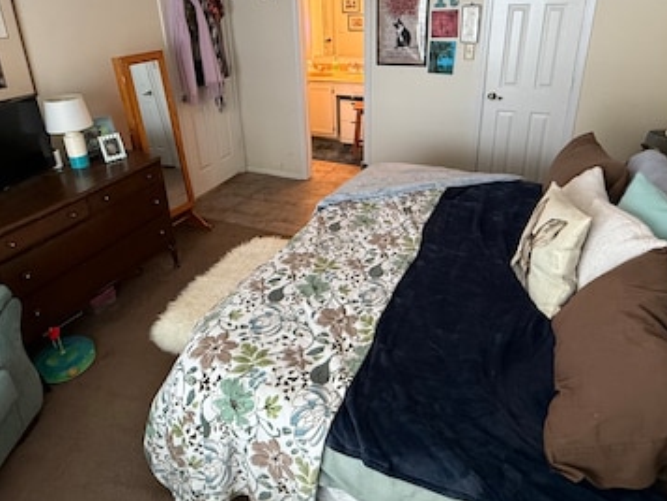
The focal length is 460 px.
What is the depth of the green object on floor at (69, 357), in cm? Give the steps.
Edge pixels: (37, 370), (95, 348)
Real span: about 31.6 cm
Apparent span = sqrt((95 - 37)^2 + (370 - 348)^2) = 62 px
Distance from the camera = focal length * real span / apparent span = 460 * 31.6 / 62 = 234.5 cm
